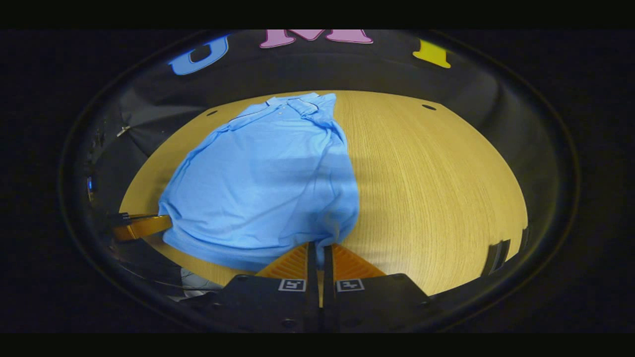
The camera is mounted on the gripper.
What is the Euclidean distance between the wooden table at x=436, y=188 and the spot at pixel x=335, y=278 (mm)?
approximately 197 mm

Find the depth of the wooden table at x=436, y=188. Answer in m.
approximately 0.180 m

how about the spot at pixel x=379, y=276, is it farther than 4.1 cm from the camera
yes

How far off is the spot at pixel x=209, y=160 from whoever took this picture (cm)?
approximately 26.3 cm

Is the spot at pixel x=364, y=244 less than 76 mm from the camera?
no

